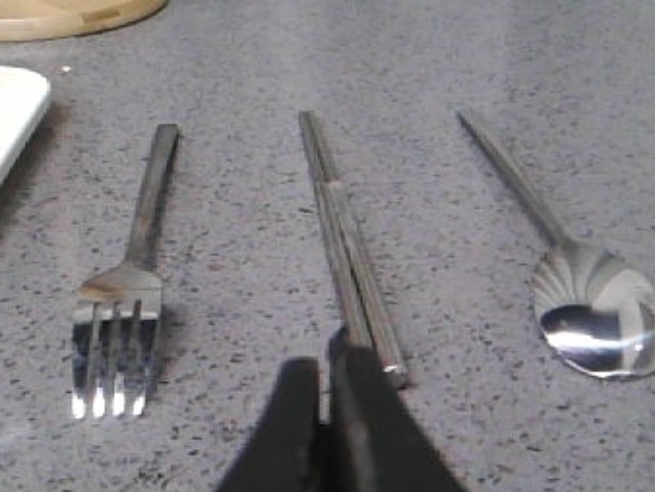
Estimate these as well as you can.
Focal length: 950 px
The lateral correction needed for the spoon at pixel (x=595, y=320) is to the right.
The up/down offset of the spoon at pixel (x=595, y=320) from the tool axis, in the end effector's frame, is 63 millimeters down.
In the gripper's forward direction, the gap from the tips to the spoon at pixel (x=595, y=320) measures 135 millimeters.
